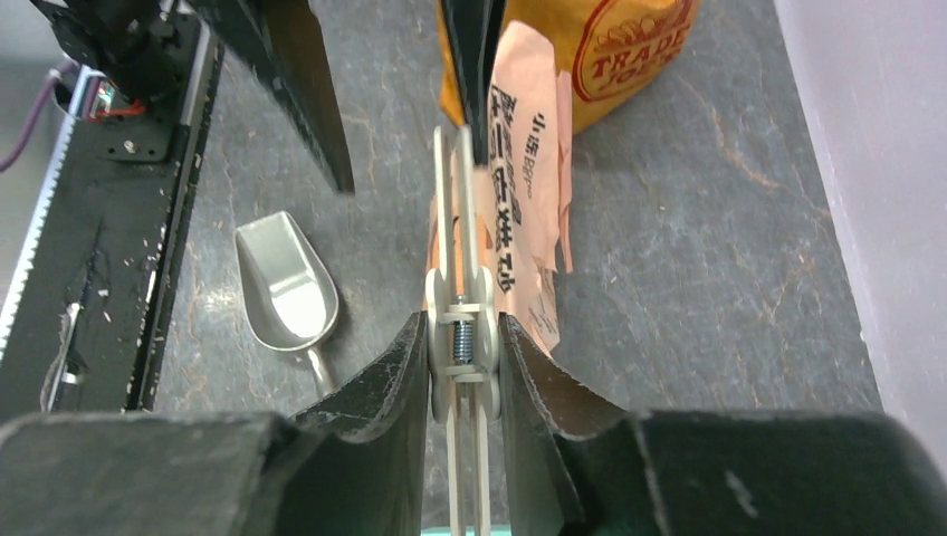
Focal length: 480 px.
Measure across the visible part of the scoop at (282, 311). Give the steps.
Physical size ≈ 8.2 cm
Edge pixels: (249, 324), (337, 290)
Size in the image = sqrt((337 - 249)^2 + (324 - 290)^2) = 94 px
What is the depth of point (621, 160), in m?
0.551
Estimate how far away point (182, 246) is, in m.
0.483
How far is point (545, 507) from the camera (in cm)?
6.3
